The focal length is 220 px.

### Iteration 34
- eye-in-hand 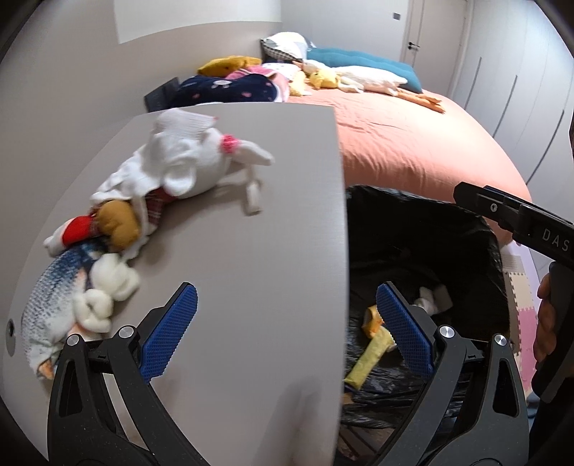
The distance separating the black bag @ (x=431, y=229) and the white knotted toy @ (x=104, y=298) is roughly 0.513 meters.
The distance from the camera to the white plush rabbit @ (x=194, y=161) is 0.178 meters.

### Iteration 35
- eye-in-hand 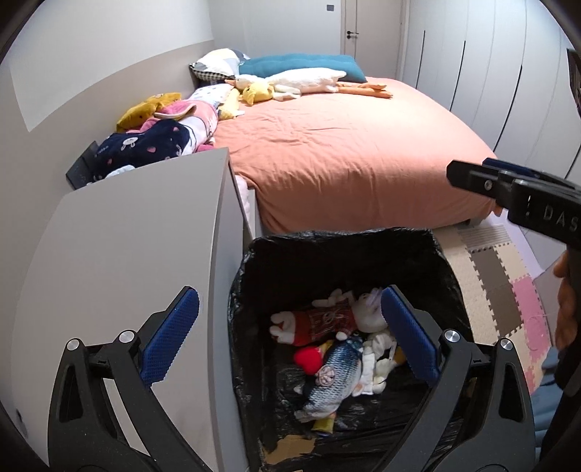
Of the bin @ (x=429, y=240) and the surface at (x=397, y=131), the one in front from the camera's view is the bin @ (x=429, y=240).
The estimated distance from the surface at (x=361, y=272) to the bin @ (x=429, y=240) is 0.144 meters.
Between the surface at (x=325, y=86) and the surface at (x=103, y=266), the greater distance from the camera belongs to the surface at (x=325, y=86).
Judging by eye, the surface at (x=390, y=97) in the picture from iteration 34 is 1.231 meters from the camera.
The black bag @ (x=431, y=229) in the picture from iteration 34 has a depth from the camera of 0.383 meters.
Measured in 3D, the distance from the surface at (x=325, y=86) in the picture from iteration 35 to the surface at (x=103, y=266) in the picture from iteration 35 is 1.552 meters.
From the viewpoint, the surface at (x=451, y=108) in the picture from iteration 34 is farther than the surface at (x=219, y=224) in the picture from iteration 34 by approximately 1.101 meters.
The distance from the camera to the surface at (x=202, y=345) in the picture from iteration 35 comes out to 0.174 meters.
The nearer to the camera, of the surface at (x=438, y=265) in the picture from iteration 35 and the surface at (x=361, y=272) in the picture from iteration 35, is the surface at (x=438, y=265) in the picture from iteration 35.
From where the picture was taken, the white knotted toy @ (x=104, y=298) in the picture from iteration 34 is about 0.131 meters away.
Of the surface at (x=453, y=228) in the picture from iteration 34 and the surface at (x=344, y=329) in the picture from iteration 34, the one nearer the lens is the surface at (x=344, y=329) in the picture from iteration 34.
